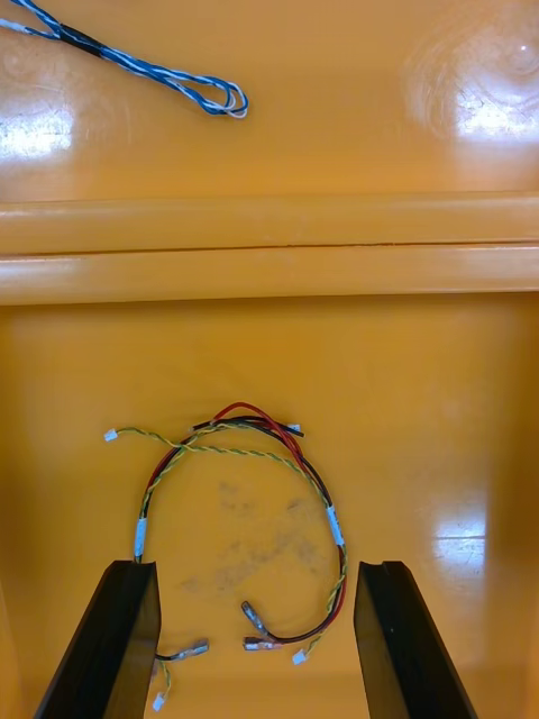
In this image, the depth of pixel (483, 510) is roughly 230 millimetres.
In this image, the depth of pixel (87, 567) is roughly 235 millimetres.
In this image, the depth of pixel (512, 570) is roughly 239 millimetres.
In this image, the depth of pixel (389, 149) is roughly 186 millimetres.
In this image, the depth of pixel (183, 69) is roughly 177 millimetres.
